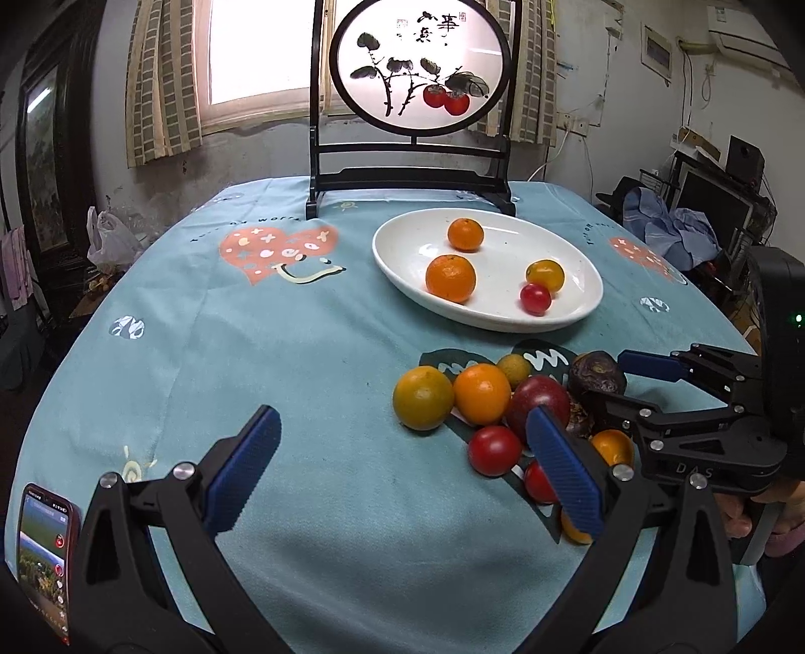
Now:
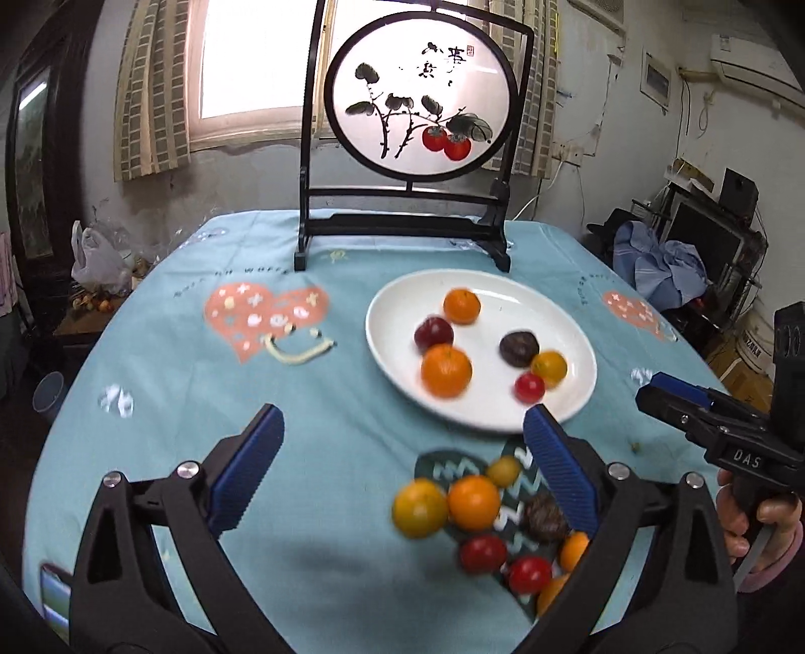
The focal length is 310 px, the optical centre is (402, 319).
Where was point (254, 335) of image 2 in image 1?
[266, 264]
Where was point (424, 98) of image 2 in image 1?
[422, 60]
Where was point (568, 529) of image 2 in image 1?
[587, 427]
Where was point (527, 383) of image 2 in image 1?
[532, 291]
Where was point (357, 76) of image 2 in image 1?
[359, 44]
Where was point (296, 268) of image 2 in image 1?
[307, 216]
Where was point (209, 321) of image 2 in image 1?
[223, 257]
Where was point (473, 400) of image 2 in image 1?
[479, 304]
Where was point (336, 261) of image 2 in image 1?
[346, 209]
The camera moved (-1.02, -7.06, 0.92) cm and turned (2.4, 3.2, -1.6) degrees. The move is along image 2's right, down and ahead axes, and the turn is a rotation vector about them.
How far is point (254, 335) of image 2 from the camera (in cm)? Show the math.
Match in image 1: (266, 264)
Lens distortion: too large to triangulate
Depth by eye ≈ 30.6 cm
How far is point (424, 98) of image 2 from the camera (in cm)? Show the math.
Match in image 1: (422, 60)
Lens distortion: too large to triangulate
Depth by eye ≈ 38.7 cm
